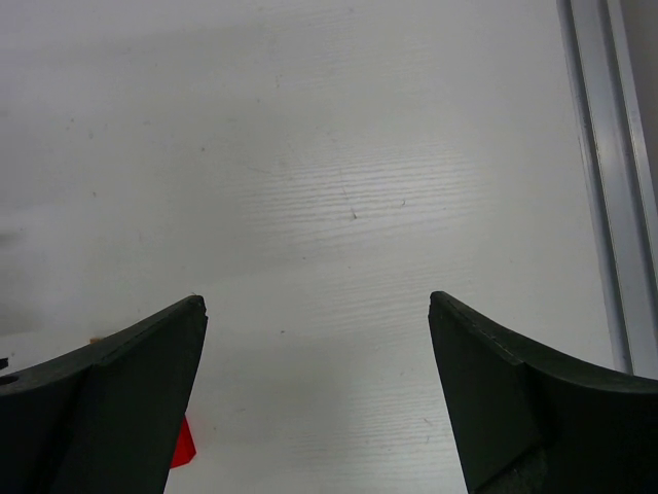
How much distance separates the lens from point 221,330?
0.296 m

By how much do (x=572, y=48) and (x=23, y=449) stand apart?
39.1cm

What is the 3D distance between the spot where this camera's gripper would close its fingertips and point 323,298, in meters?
0.149

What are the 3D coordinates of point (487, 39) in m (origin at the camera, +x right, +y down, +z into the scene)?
(0.120, -0.161, 0.309)

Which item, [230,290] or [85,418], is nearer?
[85,418]

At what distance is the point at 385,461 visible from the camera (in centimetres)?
29.2

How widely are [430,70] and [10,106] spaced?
0.318 meters

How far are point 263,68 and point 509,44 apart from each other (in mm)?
189

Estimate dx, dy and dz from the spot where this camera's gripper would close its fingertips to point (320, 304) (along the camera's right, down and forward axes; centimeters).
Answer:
(-0.3, 2.0, 14.8)

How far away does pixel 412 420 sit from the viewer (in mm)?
294

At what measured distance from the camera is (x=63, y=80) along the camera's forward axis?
0.998ft

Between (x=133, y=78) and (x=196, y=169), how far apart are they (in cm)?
8.6

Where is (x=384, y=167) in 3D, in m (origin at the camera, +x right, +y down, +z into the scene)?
(0.039, -0.062, 0.303)

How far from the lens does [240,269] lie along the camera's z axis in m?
0.298

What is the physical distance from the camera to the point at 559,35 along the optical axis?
1.017 feet

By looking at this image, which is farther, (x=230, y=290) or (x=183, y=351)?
(x=230, y=290)

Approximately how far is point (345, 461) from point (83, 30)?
0.378 meters

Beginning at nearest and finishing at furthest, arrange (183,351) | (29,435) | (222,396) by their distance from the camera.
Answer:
(29,435) < (183,351) < (222,396)

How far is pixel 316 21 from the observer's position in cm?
30.9

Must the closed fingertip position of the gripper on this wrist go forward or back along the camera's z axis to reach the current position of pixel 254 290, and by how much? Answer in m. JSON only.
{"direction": "forward", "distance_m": 0.148}

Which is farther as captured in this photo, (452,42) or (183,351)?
(452,42)

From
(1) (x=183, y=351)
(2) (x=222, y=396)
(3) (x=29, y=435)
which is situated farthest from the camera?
(2) (x=222, y=396)

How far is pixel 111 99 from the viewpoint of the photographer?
304mm

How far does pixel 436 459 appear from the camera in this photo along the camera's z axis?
0.959ft

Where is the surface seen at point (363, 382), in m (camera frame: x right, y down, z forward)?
(0.024, 0.096, 0.295)

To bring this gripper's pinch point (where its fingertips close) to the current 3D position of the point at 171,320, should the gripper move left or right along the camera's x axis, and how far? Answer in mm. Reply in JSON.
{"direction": "left", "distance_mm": 41}

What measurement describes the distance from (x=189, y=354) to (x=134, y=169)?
21.9 cm
